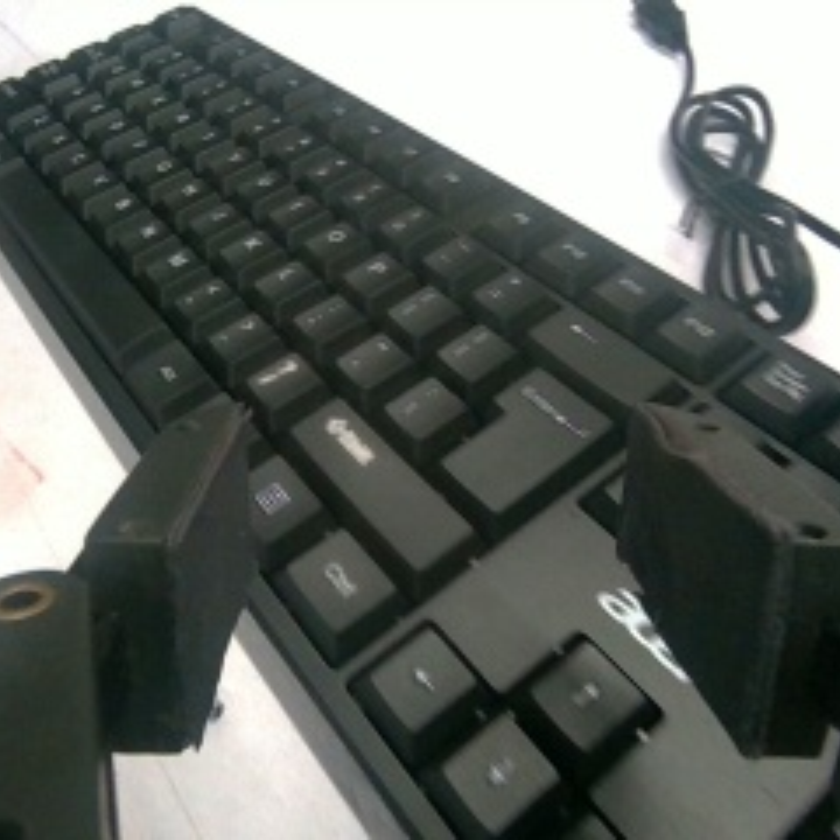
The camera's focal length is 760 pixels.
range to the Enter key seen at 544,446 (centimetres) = 15.5
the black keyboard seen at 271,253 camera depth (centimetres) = 20.6
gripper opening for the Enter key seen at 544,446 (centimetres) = 2.0
